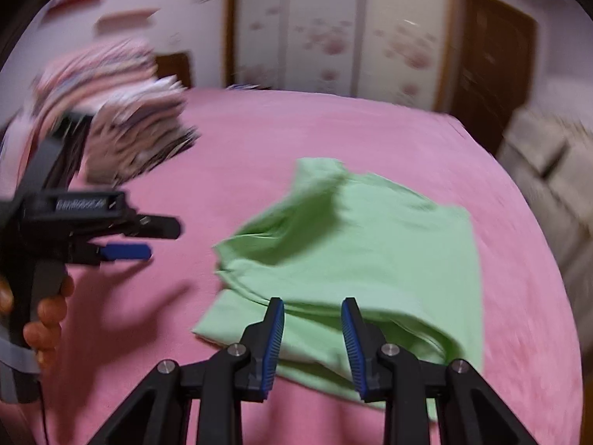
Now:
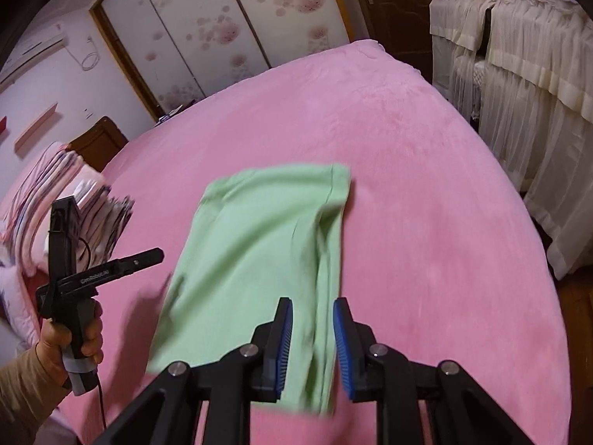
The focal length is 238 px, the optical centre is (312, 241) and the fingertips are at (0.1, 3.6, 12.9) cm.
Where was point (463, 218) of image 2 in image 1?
[542, 290]
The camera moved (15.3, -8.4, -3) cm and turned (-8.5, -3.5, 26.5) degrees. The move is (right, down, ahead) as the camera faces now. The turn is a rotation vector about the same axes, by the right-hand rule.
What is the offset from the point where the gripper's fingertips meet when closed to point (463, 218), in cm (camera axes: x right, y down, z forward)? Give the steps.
Match in image 1: (542, 290)
Lens distortion: too large to triangulate
Depth by eye ≈ 20.3 cm
Right of the camera ≈ 15.2 cm
Down from the camera ≈ -2.3 cm
Offset = (right, down, depth) − fingertips = (15.2, -2.3, 20.3) − (0.1, 3.6, 12.9) = (15.1, -5.9, 7.4) cm
If I closed now, would that point be between the fingertips? no
